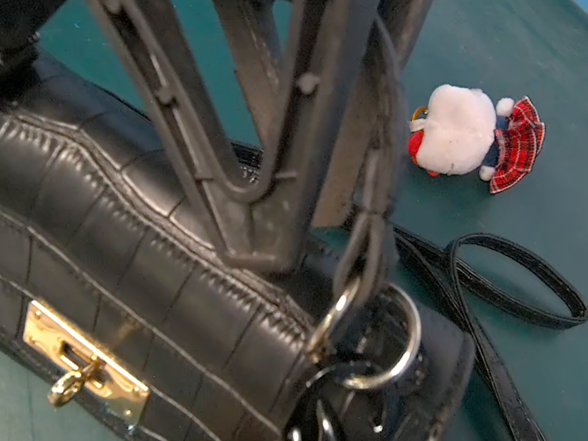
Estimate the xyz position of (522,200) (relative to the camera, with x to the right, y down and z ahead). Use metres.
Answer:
(0.177, -0.014, 0.351)

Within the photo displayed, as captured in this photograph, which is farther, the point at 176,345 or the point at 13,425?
the point at 13,425

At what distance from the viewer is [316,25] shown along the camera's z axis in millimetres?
83

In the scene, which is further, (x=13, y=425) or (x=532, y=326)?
(x=532, y=326)

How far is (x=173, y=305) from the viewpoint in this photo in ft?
0.389

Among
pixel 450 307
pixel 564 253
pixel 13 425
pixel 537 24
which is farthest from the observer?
pixel 537 24

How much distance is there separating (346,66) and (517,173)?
0.286 meters

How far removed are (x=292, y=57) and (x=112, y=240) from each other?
0.229 ft

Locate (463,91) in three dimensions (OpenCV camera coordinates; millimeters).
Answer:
(122, -86, 328)

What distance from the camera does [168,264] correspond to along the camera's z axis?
0.119m

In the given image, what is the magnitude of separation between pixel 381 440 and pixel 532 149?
26.5 cm

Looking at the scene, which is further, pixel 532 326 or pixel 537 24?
pixel 537 24

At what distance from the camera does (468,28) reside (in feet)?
1.598

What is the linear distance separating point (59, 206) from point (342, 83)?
0.086m

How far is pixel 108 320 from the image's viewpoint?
12.7 centimetres

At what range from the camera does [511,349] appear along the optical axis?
27.3cm

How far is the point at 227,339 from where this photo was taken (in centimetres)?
11.5

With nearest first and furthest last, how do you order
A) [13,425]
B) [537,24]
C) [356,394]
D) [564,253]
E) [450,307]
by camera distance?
[356,394], [13,425], [450,307], [564,253], [537,24]

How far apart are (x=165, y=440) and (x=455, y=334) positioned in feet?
0.291

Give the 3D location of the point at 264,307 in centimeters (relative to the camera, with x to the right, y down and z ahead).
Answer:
(-0.7, 2.0, 11.4)

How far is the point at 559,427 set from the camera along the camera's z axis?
251mm

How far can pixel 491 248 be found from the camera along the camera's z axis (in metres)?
0.302

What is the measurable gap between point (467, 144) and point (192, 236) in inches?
10.08
